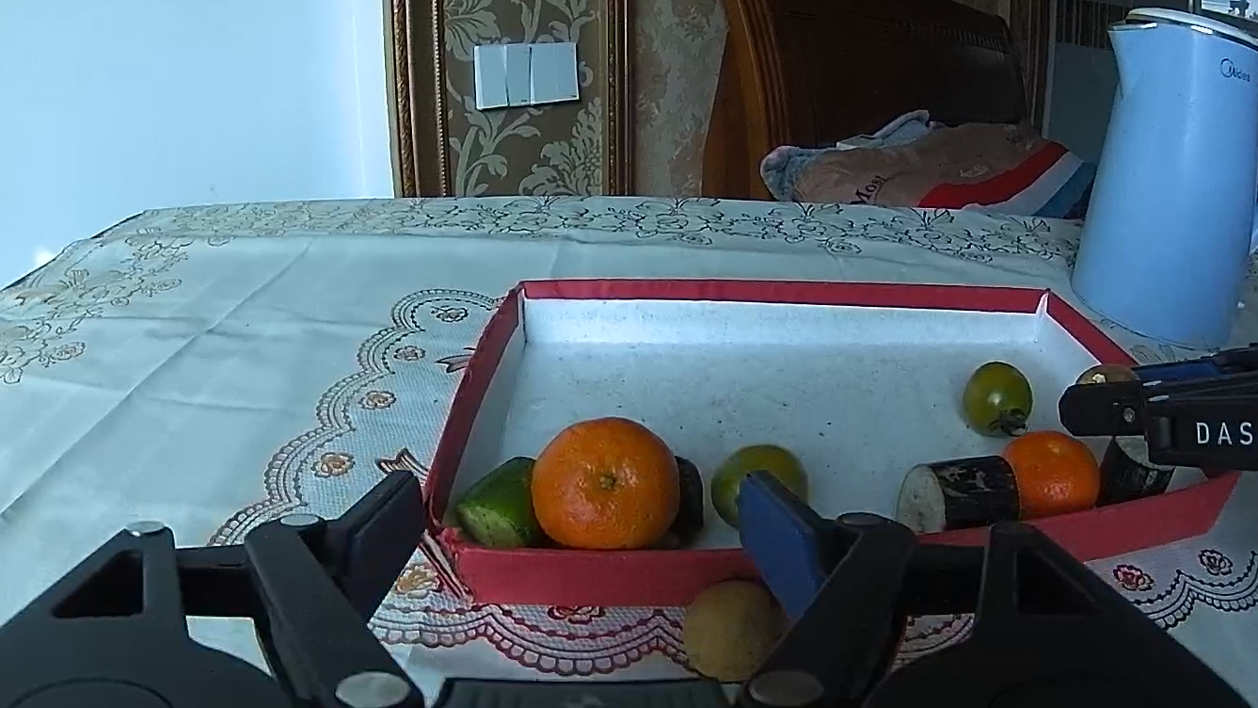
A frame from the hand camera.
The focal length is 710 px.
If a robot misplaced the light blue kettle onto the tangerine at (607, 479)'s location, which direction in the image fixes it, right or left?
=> Right
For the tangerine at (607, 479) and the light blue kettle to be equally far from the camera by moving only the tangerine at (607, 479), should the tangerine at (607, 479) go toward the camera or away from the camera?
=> Away from the camera
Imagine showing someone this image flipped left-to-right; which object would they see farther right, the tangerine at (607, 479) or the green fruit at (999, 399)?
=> The tangerine
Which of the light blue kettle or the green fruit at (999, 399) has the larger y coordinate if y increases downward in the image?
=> The green fruit
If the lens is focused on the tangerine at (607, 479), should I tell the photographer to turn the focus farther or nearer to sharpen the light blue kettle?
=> Farther
